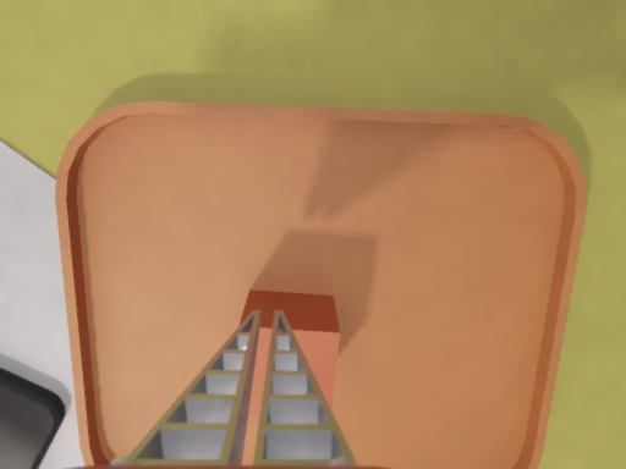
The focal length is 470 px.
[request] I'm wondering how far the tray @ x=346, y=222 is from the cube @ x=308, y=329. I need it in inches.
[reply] The distance separating the cube @ x=308, y=329 and the tray @ x=346, y=222 is roughly 1.7 in.
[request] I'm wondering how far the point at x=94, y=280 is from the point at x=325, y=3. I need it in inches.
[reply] The distance separating the point at x=325, y=3 and the point at x=94, y=280 is roughly 5.0 in.
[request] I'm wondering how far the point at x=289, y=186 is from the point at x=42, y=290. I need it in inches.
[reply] The distance separating the point at x=42, y=290 and the point at x=289, y=186 is roughly 4.0 in.
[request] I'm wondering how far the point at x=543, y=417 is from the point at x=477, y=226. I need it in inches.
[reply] The distance separating the point at x=477, y=226 and the point at x=543, y=417 is roughly 3.2 in.
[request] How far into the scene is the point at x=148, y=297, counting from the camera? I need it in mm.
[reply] The z-distance from the camera to the point at x=148, y=297 is 176 mm.
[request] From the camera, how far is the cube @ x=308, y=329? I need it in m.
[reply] The range from the camera to the cube @ x=308, y=329 is 0.148 m.
